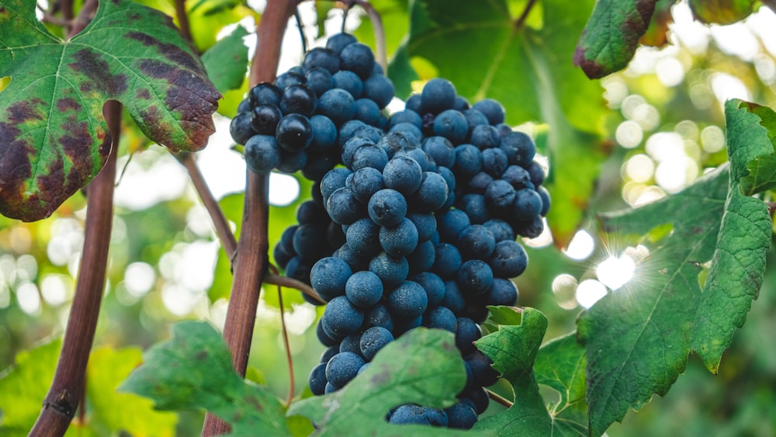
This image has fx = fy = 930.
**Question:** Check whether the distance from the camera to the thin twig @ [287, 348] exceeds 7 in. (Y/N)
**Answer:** Y

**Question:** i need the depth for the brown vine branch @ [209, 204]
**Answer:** Roughly 39.8 cm.

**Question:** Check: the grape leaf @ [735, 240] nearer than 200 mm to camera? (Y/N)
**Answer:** N

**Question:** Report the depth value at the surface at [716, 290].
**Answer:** About 34.8 cm.

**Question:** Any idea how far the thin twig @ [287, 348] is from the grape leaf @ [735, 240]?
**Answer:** They're about 19.0 cm apart.

